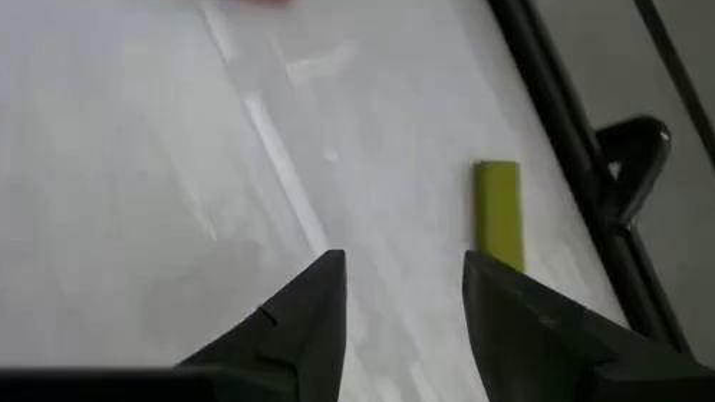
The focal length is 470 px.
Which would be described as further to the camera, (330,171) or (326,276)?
(330,171)

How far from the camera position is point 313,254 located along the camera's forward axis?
0.266 metres

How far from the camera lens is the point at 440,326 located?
0.281m

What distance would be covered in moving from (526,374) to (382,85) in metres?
0.239

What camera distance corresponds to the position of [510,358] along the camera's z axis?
0.080 m

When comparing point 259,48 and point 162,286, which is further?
point 259,48

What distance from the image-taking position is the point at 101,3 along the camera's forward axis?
0.251 m

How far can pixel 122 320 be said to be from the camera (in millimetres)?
234

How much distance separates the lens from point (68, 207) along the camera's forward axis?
9.18 inches

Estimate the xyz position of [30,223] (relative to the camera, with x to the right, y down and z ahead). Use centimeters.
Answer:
(-16.1, 1.1, 22.7)

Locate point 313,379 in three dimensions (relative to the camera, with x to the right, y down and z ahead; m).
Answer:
(-0.007, 0.027, 0.069)

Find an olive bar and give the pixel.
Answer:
(498, 213)

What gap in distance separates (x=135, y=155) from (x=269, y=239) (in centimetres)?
8.3

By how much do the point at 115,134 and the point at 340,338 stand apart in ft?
0.667

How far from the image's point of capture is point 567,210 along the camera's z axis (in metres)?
0.317

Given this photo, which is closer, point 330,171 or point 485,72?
point 330,171

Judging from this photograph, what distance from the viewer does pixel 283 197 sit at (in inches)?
10.44

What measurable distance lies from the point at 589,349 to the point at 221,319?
21.5 centimetres
